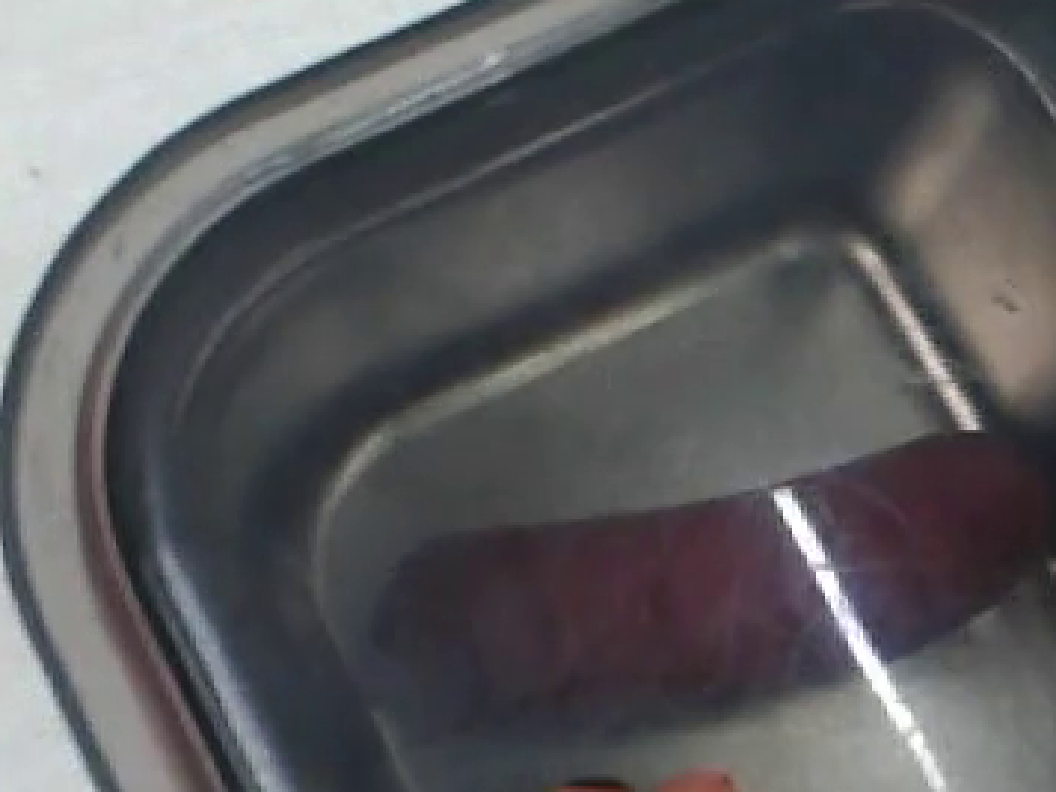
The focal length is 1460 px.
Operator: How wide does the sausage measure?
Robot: I'd estimate 28mm.
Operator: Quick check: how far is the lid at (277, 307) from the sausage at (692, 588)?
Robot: Around 63mm, point to point.
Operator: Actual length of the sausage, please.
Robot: Roughly 97mm at its longest.
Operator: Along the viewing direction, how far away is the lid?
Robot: Depth: 165mm.
